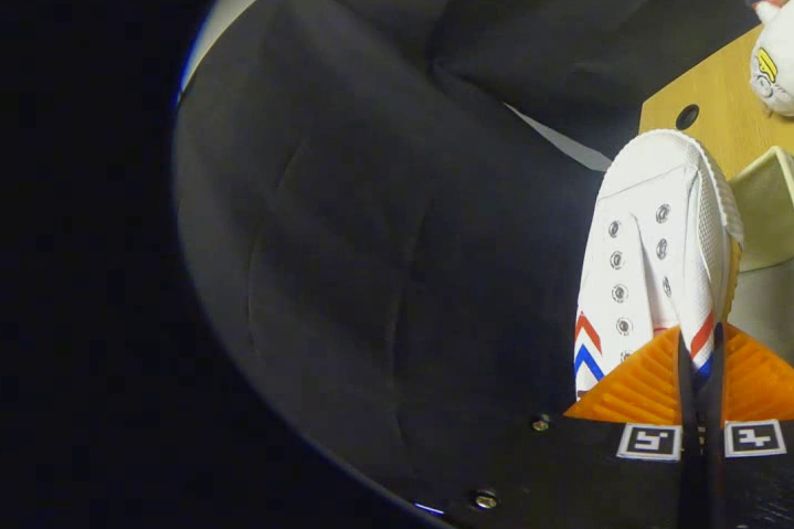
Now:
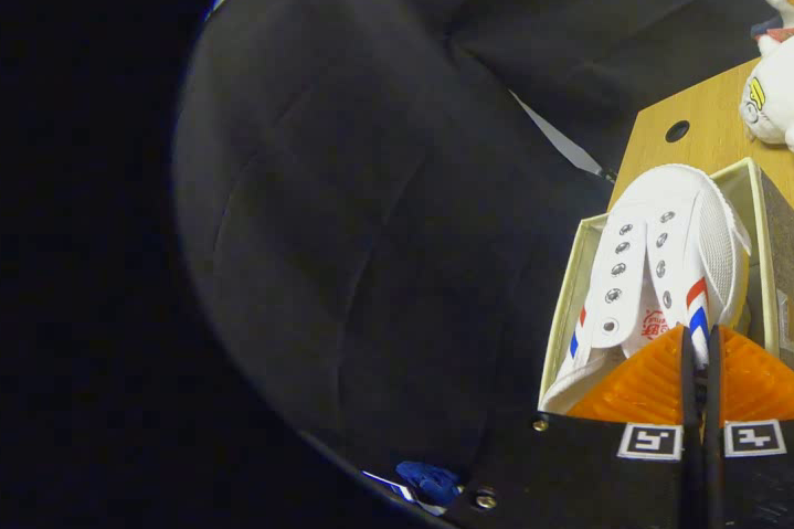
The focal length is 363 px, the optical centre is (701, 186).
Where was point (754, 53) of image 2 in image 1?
[755, 22]
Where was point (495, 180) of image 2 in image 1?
[510, 198]
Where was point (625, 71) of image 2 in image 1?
[620, 64]
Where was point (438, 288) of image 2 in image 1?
[476, 318]
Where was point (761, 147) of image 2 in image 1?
[781, 121]
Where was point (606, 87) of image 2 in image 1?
[605, 84]
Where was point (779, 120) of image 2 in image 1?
out of view
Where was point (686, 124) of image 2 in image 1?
[695, 108]
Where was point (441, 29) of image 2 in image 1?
[421, 55]
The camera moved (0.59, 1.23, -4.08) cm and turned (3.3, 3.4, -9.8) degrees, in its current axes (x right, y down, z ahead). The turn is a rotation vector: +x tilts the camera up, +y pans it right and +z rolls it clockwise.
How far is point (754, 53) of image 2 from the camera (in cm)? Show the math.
Match in image 1: (755, 22)
Lens distortion: too large to triangulate
Depth ≈ 76.5 cm
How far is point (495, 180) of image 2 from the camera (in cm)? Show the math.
Match in image 1: (510, 198)
Lens distortion: too large to triangulate
Depth ≈ 80.0 cm
